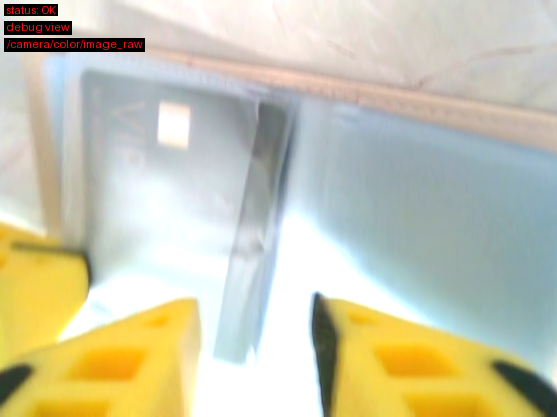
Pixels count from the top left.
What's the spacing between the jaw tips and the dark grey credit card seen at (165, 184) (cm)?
4.2
